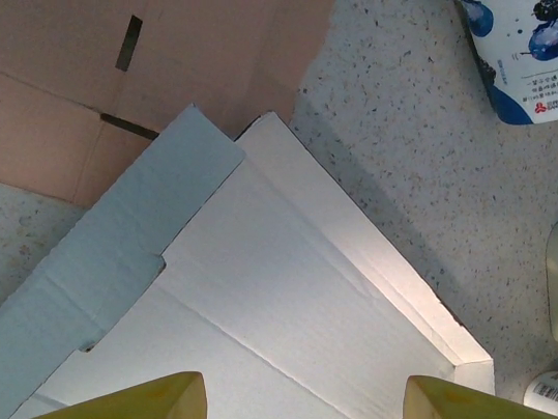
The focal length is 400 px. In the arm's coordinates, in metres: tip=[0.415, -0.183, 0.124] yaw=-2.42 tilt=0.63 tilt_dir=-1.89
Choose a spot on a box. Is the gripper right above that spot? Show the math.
Box: pixel (280, 296)
Spot straight below the gripper: (179, 289)
Gap right in the image ≈ 0.051 m
Gap up in the image ≈ -0.010 m
Image right, in the arm's axes = (cos(yaw), sin(yaw)) = (cos(-2.42), sin(-2.42)) = (-0.751, -0.661)
Image up, in the arm's axes = (-sin(yaw), cos(yaw)) = (0.661, -0.751)
Move = gap right · image right + gap up · image up = 0.051 · (-0.751, -0.661) + (-0.010) · (0.661, -0.751) = (-0.045, -0.026) m
New position = tip + move = (0.415, -0.183) + (-0.045, -0.026) = (0.370, -0.209) m
Distance to move = √((-0.045)² + (-0.026)²) = 0.052 m
Lined up (within 0.02 m)? 0.052 ≥ 0.02, so no
